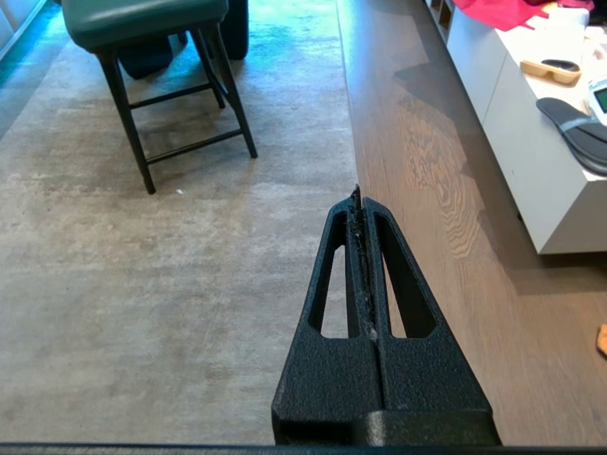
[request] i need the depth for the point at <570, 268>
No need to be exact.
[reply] Looks like 48 in.
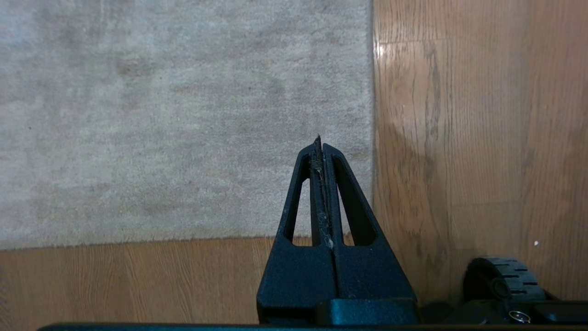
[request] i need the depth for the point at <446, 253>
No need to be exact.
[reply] Looks like 23 in.
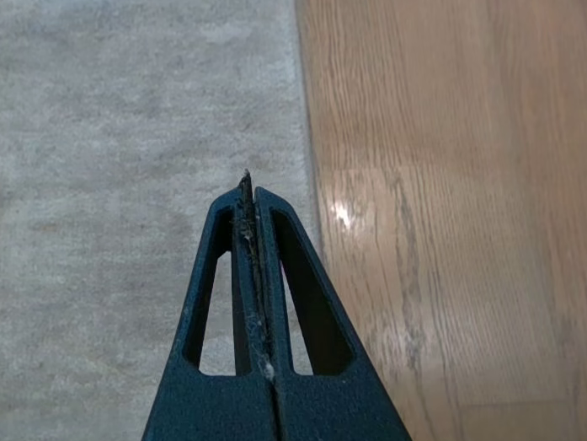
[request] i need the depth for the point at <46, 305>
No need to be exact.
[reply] Looks like 25 in.
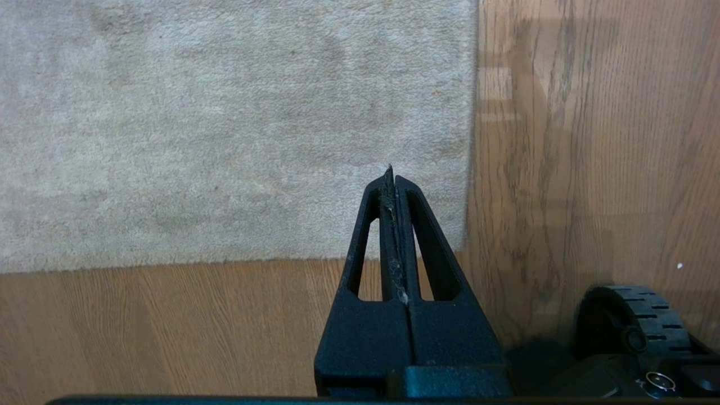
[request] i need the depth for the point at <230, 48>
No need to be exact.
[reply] Looks like 17 in.
